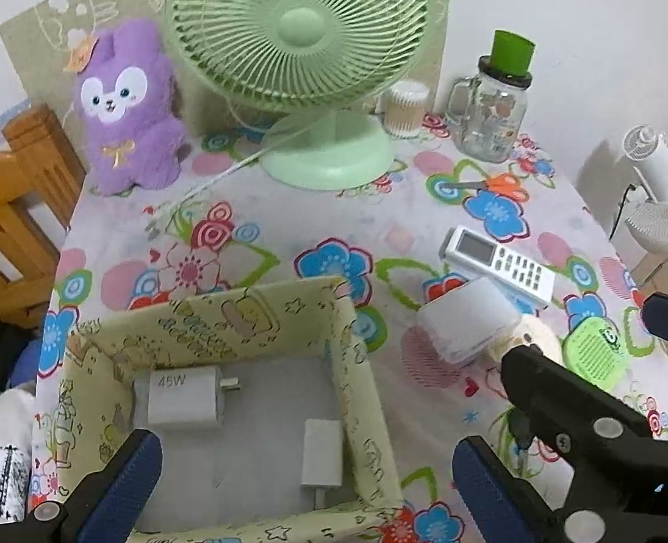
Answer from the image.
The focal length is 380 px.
Q: What's the as-the-crow-flies distance from point x=591, y=330 to point x=323, y=304 (meters)? Roughly is fine.
A: From point x=591, y=330 to point x=323, y=304 it is 0.29m.
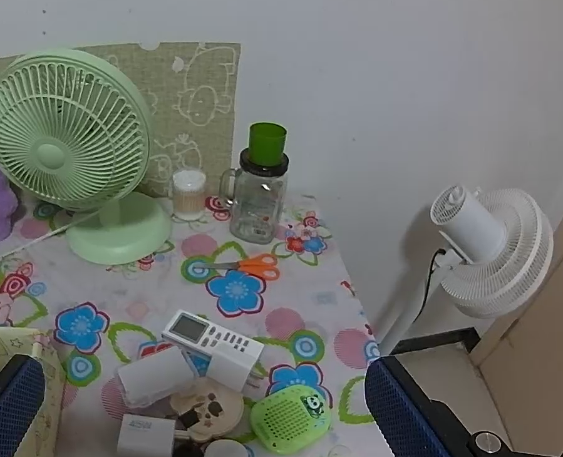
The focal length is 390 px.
Q: What's the as-the-crow-flies distance from point x=344, y=176 to point x=271, y=25 (meters)? Roughly is fine.
A: From point x=344, y=176 to point x=271, y=25 it is 0.33m.
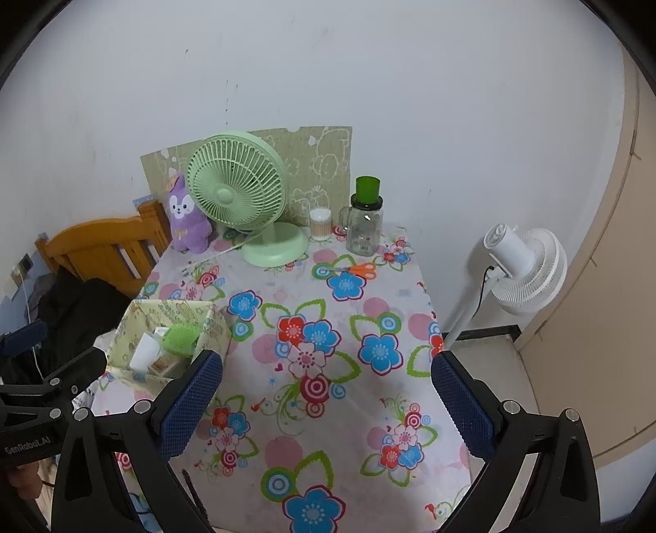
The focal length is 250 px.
Q: What's the as-the-crow-flies distance from point x=256, y=289 to point x=273, y=369 (meters)? Roughly is fine.
A: From point x=256, y=289 to point x=273, y=369 it is 0.20m.
